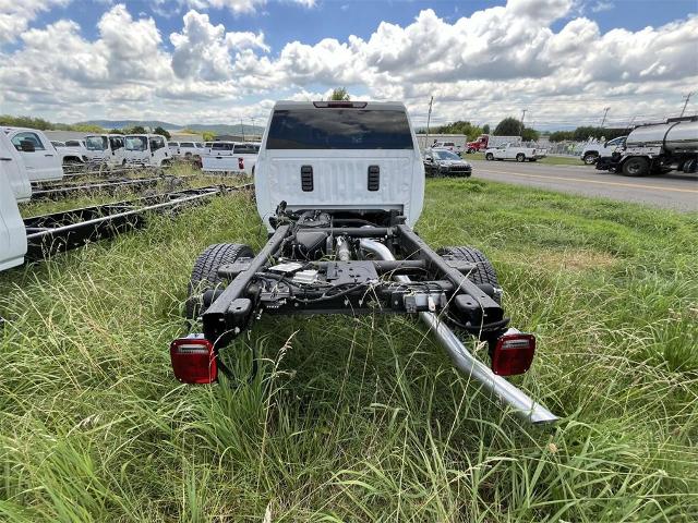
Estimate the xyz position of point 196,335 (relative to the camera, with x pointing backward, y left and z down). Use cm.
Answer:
(-155, 63, 31)

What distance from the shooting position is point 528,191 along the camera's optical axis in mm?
12516

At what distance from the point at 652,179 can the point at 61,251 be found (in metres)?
22.5

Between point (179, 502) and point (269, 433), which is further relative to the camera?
point (269, 433)

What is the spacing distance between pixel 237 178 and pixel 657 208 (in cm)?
1271

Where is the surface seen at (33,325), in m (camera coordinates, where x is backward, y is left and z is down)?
(-2.64, 2.24, 0.45)

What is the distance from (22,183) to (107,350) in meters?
5.98

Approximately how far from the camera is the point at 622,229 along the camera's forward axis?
6586 millimetres

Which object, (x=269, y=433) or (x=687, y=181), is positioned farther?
(x=687, y=181)

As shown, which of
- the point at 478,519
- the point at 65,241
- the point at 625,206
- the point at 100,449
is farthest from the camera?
the point at 625,206

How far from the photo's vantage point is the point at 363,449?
5.72ft

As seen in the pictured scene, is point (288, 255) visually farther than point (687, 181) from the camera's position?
No

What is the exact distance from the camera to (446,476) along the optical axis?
1.53 metres

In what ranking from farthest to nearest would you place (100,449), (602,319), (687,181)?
(687,181)
(602,319)
(100,449)

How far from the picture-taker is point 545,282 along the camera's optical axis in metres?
3.63

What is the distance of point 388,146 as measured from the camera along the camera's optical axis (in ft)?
13.4

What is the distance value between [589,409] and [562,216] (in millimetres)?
6932

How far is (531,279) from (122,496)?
3.55m

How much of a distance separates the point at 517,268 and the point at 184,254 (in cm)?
353

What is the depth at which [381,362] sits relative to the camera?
7.77ft

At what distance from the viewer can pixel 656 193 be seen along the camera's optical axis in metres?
12.7

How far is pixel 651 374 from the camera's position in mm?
2029

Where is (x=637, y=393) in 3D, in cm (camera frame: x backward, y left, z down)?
(-212, -164, 75)
